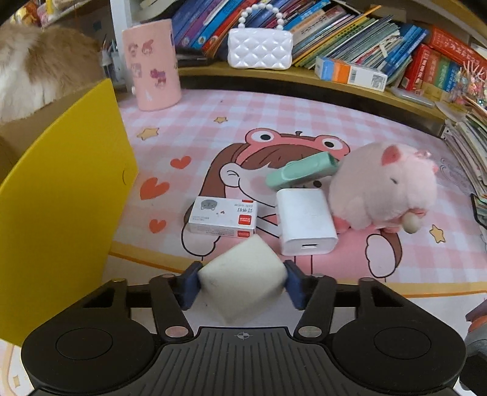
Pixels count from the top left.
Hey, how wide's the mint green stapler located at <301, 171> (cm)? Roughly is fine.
Close to 2cm.
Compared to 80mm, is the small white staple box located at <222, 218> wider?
No
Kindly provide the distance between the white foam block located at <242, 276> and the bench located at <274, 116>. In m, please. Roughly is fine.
approx 0.28m
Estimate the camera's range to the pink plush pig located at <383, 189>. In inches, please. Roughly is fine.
The depth is 5in.
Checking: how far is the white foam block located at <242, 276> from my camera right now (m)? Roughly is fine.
Its depth is about 0.13m.
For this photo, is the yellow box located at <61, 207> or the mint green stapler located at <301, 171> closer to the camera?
Looks like the yellow box.
